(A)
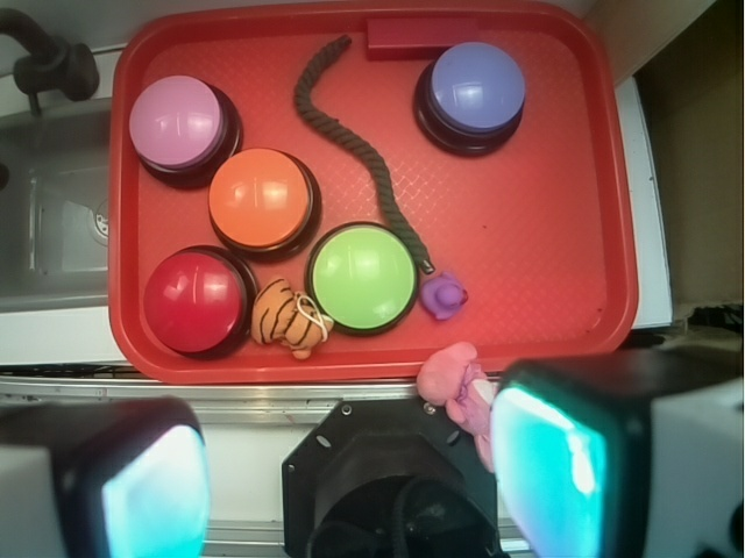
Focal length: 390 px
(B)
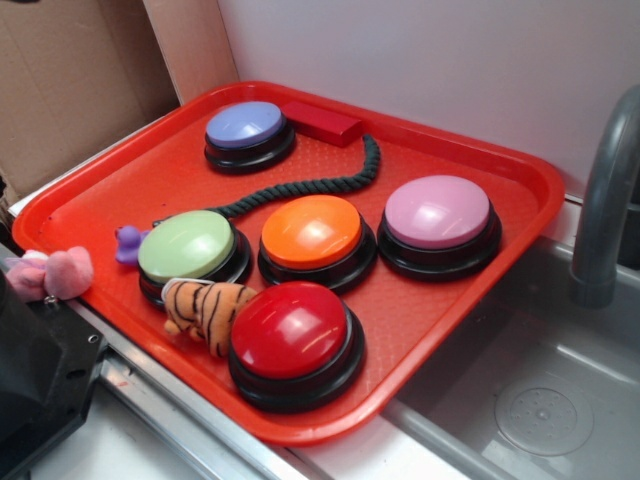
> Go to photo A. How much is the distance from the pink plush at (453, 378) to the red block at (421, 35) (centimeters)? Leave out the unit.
26.8
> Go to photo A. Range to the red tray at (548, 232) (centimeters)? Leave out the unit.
30.3
